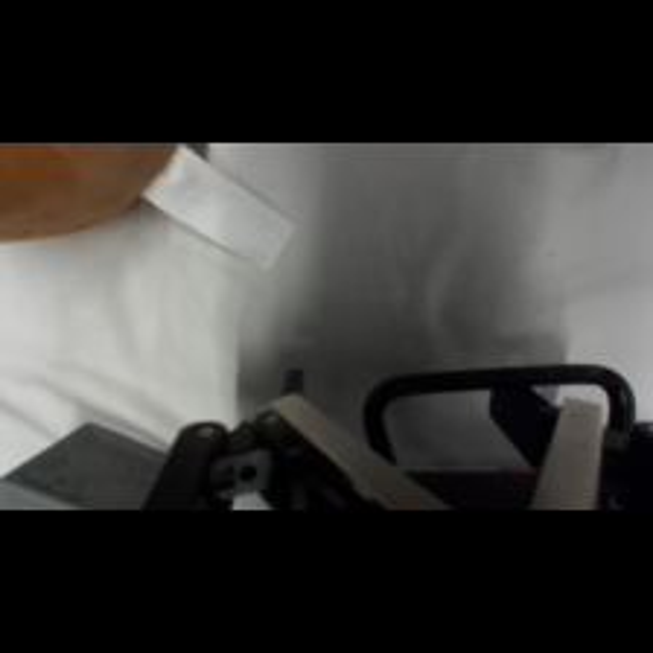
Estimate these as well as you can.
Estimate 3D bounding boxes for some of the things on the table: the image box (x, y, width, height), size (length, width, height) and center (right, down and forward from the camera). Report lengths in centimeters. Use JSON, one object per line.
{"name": "white rectangular block", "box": [143, 146, 151, 122], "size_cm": [5.4, 2.6, 2.4], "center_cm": [-4.3, -4.9, 15.4]}

